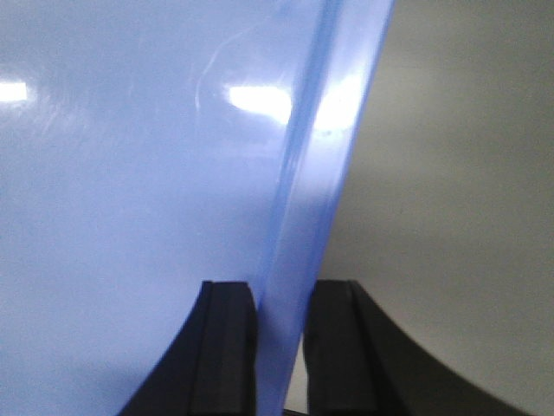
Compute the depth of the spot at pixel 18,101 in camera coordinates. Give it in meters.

0.147 meters

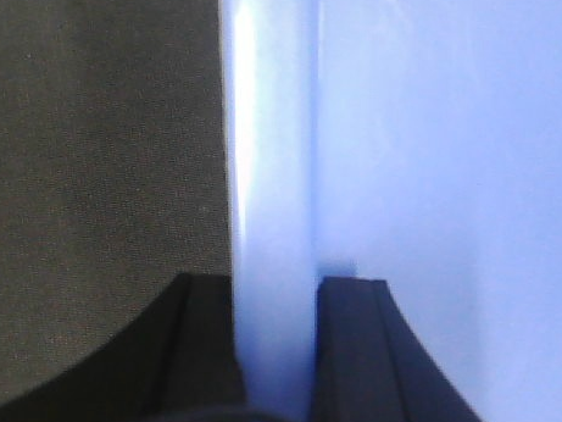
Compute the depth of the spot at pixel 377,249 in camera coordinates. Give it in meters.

0.146 meters

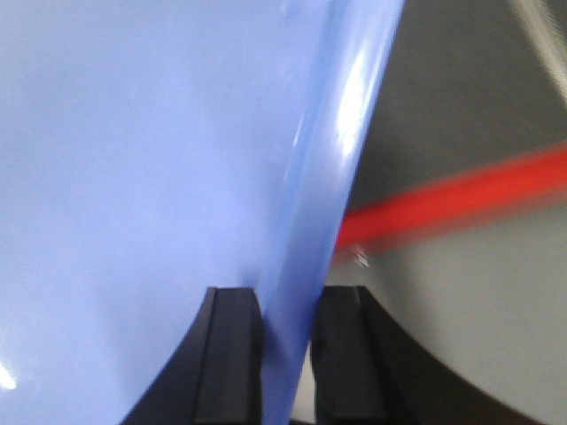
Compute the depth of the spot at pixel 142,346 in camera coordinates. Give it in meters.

0.177 meters

